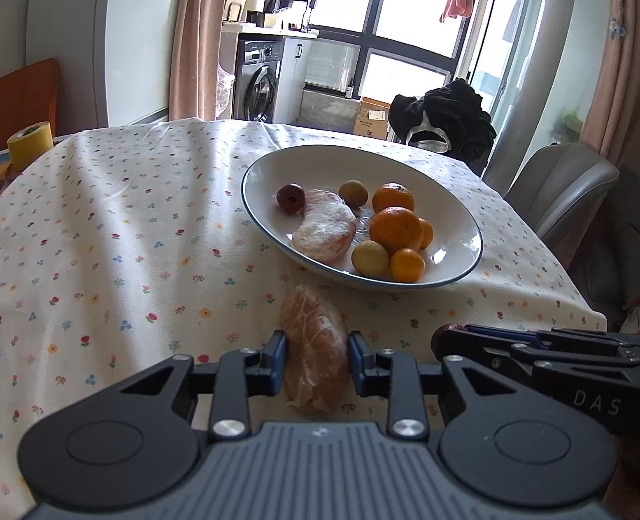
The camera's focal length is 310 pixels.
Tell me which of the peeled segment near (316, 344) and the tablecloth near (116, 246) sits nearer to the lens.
peeled segment

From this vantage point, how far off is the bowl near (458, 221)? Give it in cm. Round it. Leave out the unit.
27

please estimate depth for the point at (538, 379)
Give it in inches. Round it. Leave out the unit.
3

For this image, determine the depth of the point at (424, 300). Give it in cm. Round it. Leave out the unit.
22

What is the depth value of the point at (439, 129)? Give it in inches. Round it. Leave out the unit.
42

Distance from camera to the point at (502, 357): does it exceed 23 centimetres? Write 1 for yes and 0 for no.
0

